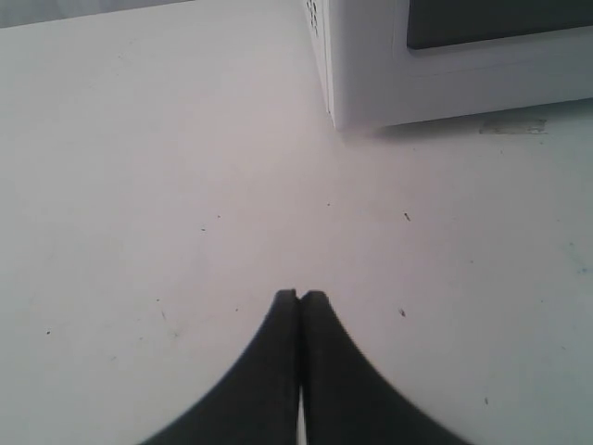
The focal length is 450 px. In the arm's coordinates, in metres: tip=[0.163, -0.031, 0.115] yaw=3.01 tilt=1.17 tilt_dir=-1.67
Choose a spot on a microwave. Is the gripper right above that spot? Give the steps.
Microwave: pixel (400, 60)
Spot straight below the gripper: below the picture
Gap right in the picture ≈ 0.069 m
Gap up in the picture ≈ 0.239 m
Picture right, in the arm's axes = (cos(yaw), sin(yaw)) = (cos(3.01), sin(3.01)) = (-0.991, 0.131)
Picture up, in the arm's axes = (-sin(yaw), cos(yaw)) = (-0.131, -0.991)
Move = gap right · picture right + gap up · picture up = 0.069 · (-0.991, 0.131) + 0.239 · (-0.131, -0.991) = (-0.100, -0.228) m
Goal = tip + move = (0.163, -0.031) + (-0.100, -0.228) = (0.063, -0.259) m
Length of the move = √((-0.100)² + (-0.228)²) = 0.249 m
Lined up (within 0.02 m)? 0.249 ≥ 0.02, so no
